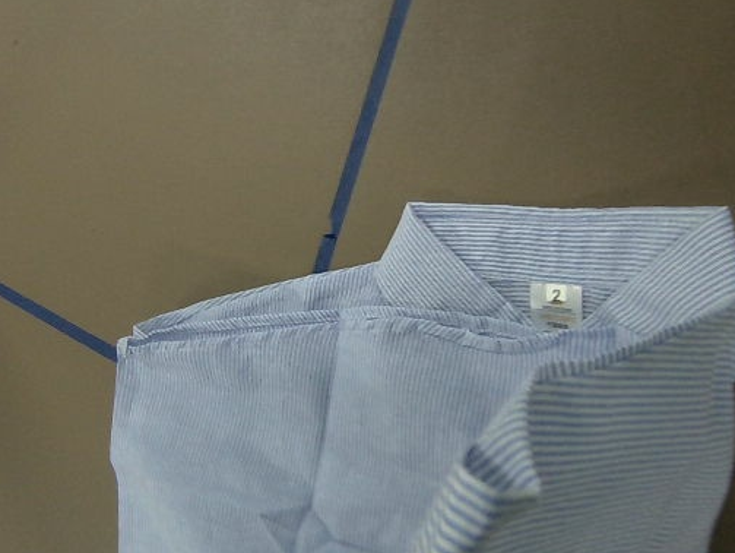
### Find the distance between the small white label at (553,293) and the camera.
Around 32.1 cm.

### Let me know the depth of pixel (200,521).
Around 41.0 cm.

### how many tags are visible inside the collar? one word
One

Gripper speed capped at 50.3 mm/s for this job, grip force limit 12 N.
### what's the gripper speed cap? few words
50.3 mm/s

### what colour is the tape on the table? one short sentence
The tape is blue.

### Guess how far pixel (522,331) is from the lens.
Around 32.6 cm.

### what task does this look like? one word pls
Folding

